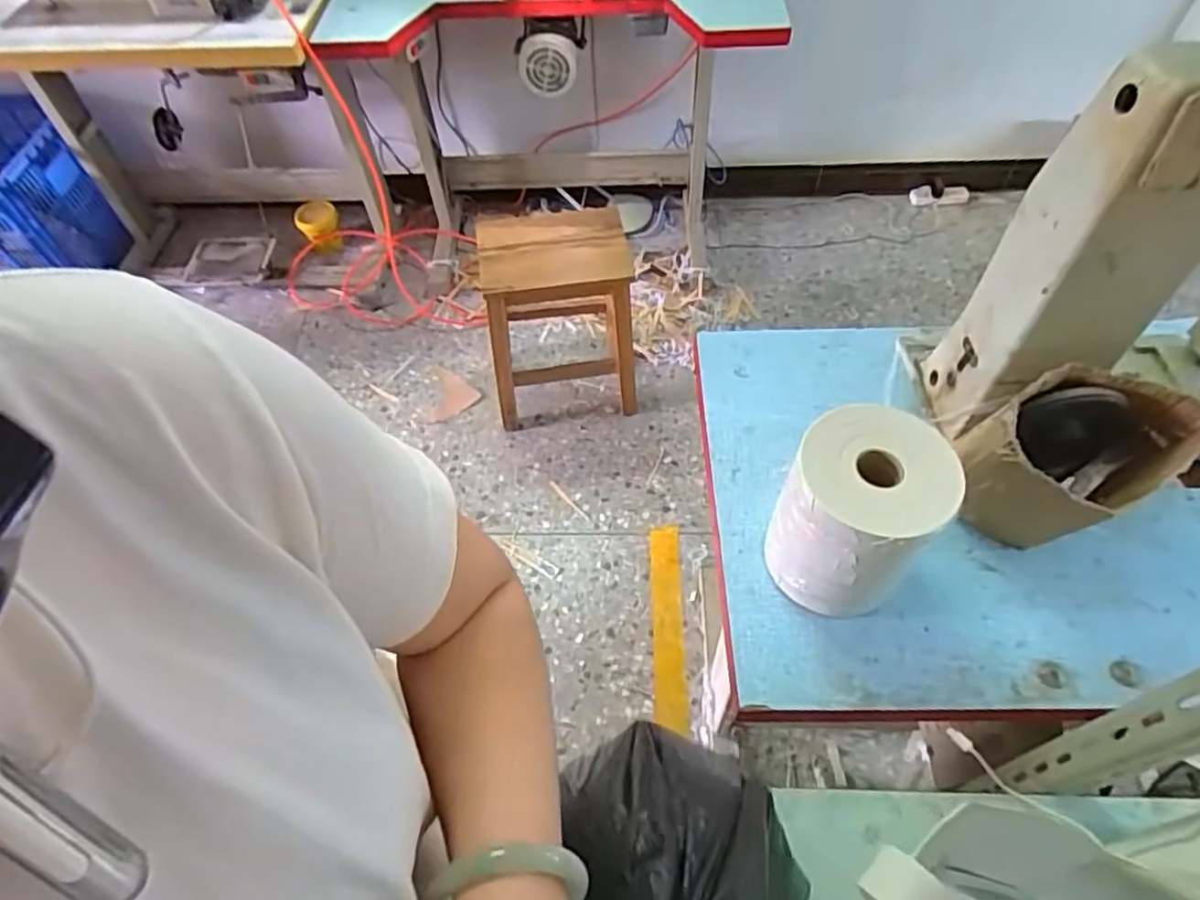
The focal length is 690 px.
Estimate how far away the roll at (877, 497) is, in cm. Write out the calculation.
Opposite edges: (927, 421), (781, 592)
Real span ≈ 20.9 cm
Apparent span = √((927 − 781)² + (592 − 421)²) = 225 px
Distance = focal length × real span ÷ apparent span = 690 × 20.9 ÷ 225 = 64.1 cm
